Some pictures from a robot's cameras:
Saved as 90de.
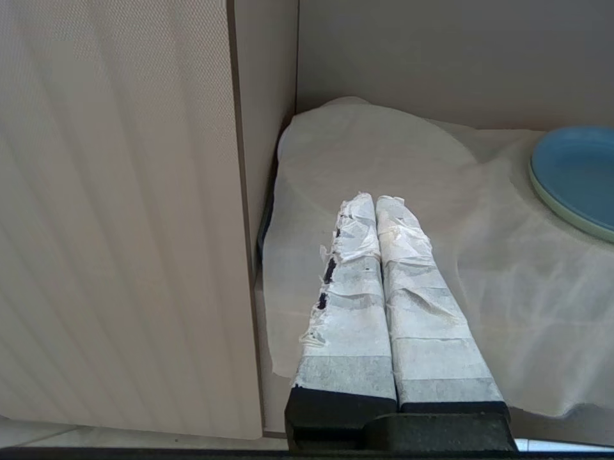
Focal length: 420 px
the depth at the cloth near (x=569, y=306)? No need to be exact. 15 inches
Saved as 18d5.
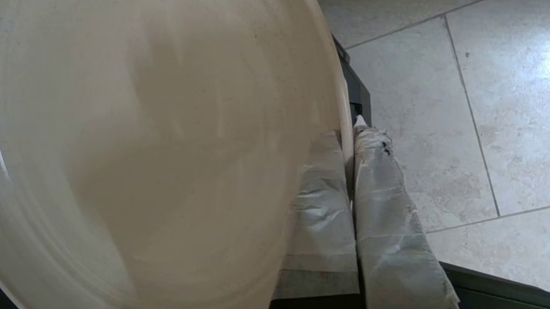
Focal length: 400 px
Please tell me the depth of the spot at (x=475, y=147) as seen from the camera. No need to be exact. 23 inches
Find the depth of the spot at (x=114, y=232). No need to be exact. 8 inches
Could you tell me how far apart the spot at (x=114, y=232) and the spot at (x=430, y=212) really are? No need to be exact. 21 inches
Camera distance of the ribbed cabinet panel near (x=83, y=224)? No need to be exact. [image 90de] 14 inches
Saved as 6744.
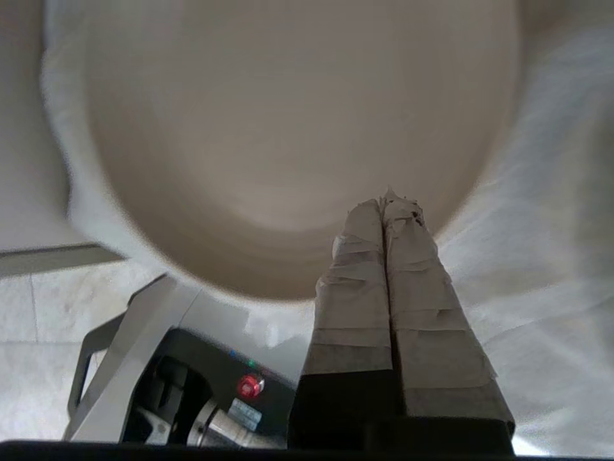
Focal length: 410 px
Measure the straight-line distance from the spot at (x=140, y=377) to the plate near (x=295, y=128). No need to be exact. 21 inches
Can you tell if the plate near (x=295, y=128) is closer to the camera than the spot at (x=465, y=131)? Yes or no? No
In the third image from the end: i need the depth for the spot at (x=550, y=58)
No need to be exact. 22 inches
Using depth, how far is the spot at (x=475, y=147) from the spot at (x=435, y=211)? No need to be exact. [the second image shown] 5 inches
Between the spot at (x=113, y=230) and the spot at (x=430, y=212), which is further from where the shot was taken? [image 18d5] The spot at (x=430, y=212)
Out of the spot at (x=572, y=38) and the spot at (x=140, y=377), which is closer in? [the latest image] The spot at (x=572, y=38)
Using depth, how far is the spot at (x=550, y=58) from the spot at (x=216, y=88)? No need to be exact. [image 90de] 20 inches
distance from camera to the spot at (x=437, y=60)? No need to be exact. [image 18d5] 23 inches
